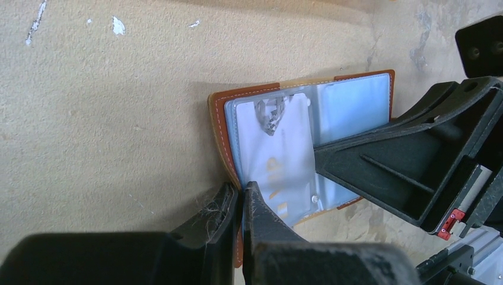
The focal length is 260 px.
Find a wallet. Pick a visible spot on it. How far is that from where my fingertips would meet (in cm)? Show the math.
Where the fingertips would meet: pixel (241, 188), depth ≈ 14.8 cm
Wallet: pixel (276, 119), depth ≈ 14.9 cm
Forward = object depth − fingertip depth = 14.9 − 14.8 = 0.1 cm
Right of the fingertips ≈ 2.0 cm
Down from the fingertips ≈ -4.0 cm
Straight-line distance = √(forward² + right² + down²) = √(0.1² + 2.0² + (-4.0)²) = 4.5 cm
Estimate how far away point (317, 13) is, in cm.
17.6
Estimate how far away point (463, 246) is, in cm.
38.8
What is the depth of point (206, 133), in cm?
14.3
